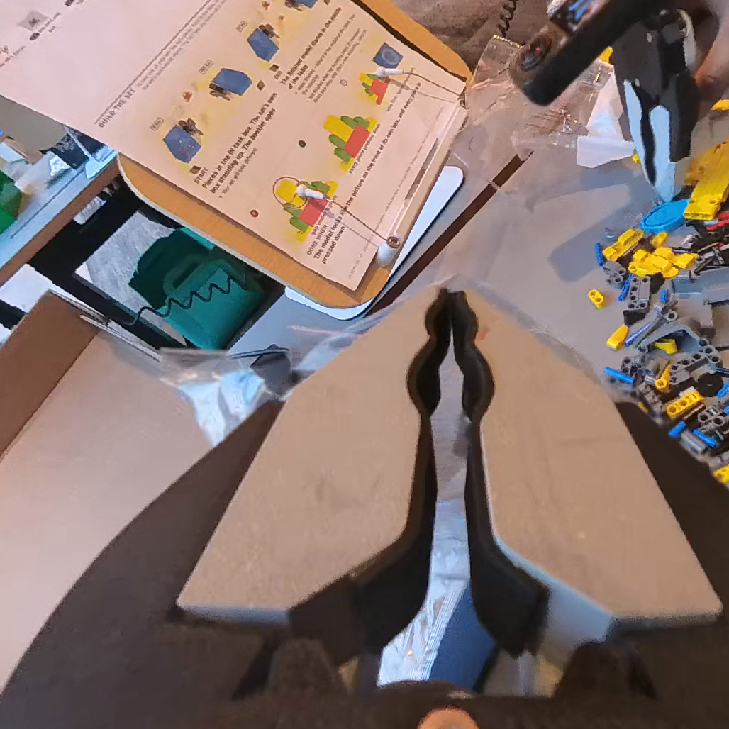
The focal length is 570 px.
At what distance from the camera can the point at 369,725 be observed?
0.173ft

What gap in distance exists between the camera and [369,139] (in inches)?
21.42

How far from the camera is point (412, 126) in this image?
1.835ft

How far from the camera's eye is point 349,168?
20.85 inches

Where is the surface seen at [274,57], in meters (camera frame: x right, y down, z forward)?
(-0.075, -0.281, 0.529)

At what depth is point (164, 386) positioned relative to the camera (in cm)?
53.6

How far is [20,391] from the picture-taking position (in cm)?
56.3

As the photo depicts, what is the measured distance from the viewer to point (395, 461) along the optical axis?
8.5 cm

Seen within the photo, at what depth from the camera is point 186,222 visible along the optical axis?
0.473m

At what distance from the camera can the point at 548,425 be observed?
0.087 metres

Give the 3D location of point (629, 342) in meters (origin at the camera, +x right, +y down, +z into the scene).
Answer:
(0.195, -0.018, 0.388)
